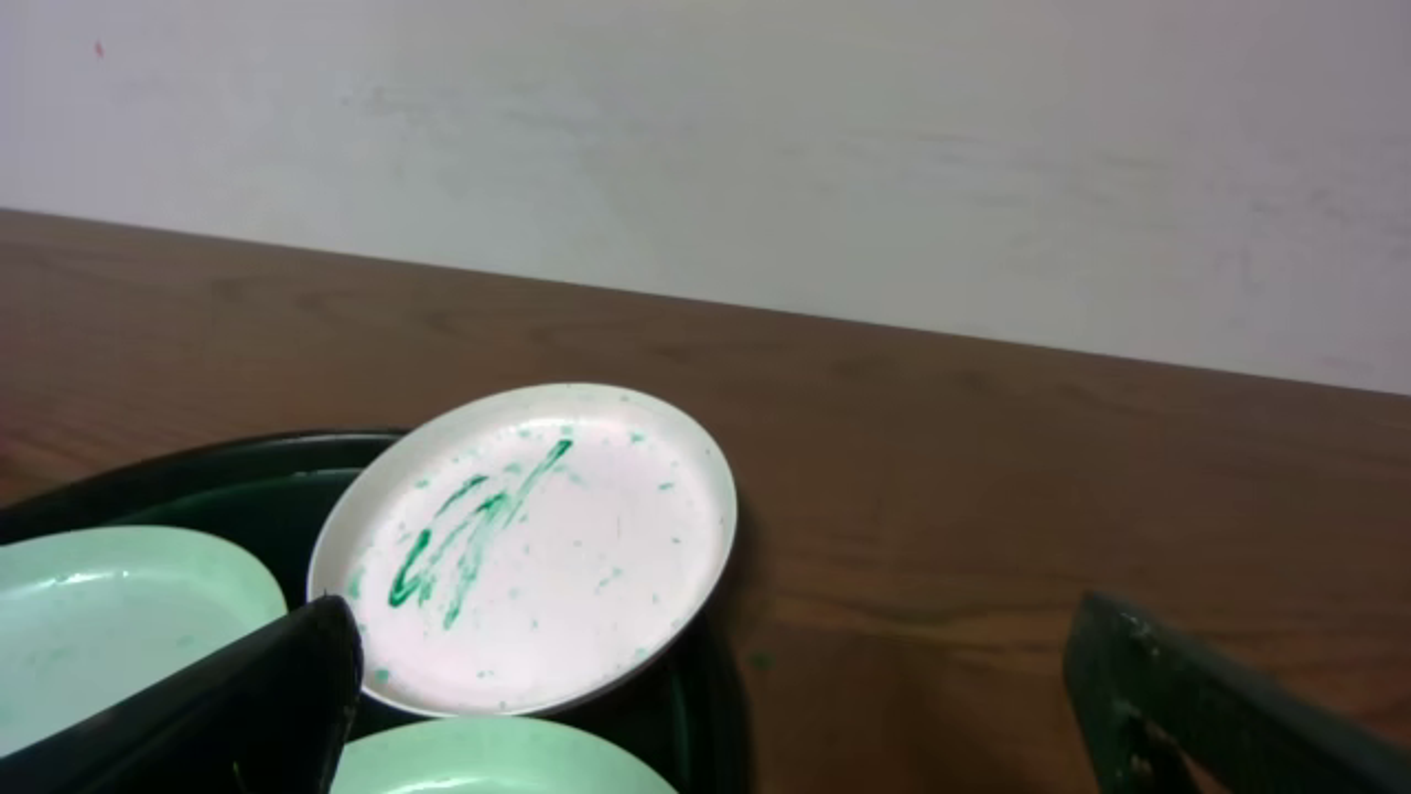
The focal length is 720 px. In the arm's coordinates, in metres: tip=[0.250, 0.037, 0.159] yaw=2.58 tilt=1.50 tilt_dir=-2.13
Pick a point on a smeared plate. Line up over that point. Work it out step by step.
Smeared plate: pixel (525, 539)
Where the gripper would land: below the picture
Gap right in the picture ~ -0.076 m
Gap up in the picture ~ 0.187 m
Picture right, in the arm's axes = (cos(yaw), sin(yaw)) = (cos(2.58), sin(2.58)) = (-0.846, 0.533)
Picture up, in the arm's axes = (-sin(yaw), cos(yaw)) = (-0.533, -0.846)
Move = gap right * picture right + gap up * picture up = -0.076 * (-0.846, 0.533) + 0.187 * (-0.533, -0.846) = (-0.035, -0.199) m
New position = tip + move = (0.250, 0.037) + (-0.035, -0.199) = (0.215, -0.162) m
Length of the move = sqrt((-0.035)**2 + (-0.199)**2) = 0.202 m
Lined up before the move (within 0.02 m)? 0.202 >= 0.02, so no
